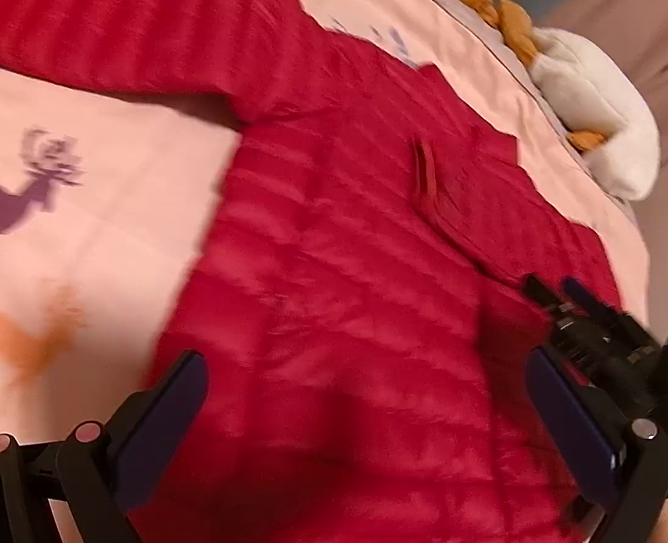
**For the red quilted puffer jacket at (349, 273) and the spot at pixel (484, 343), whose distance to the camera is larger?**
the spot at pixel (484, 343)

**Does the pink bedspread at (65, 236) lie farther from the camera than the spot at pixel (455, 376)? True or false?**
false

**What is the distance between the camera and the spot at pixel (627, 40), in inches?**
33.8 in

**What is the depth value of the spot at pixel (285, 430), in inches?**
6.9 in

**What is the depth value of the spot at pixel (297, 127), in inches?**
10.6 in

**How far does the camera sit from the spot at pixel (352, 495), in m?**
0.174 m

